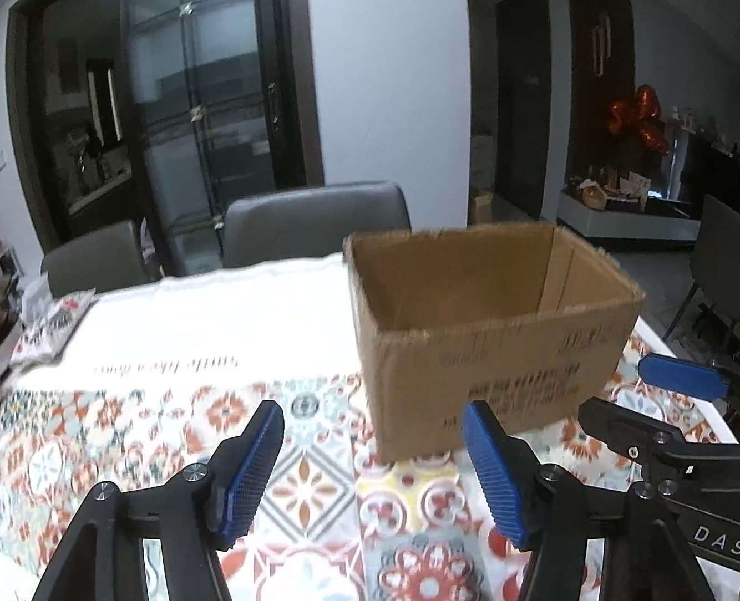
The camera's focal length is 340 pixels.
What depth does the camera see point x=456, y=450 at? Around 286 mm
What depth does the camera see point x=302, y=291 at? Around 528 mm
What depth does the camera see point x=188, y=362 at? Around 408 mm
